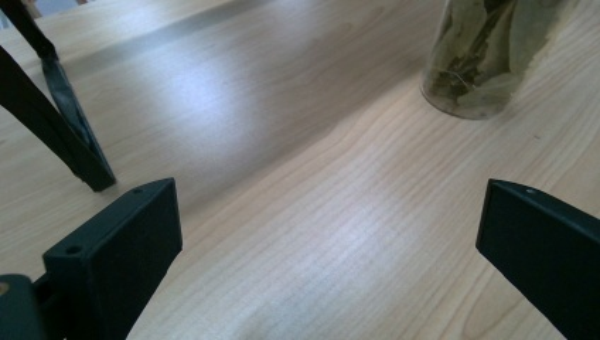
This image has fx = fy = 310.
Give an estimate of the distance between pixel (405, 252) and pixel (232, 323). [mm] 81
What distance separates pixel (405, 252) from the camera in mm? 140
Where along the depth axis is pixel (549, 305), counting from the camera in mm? 72
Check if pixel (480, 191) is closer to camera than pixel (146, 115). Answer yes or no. Yes.
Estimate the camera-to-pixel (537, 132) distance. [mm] 189
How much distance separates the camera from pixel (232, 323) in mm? 122
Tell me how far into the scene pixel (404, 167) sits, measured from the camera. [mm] 172
